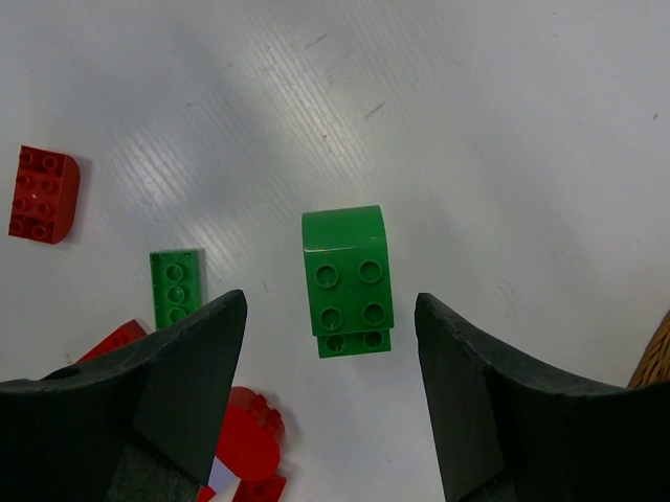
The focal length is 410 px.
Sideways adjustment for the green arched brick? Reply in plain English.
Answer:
About 0.7 centimeters to the right.
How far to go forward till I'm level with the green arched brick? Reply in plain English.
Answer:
Roughly 1.1 centimeters ahead of the tips.
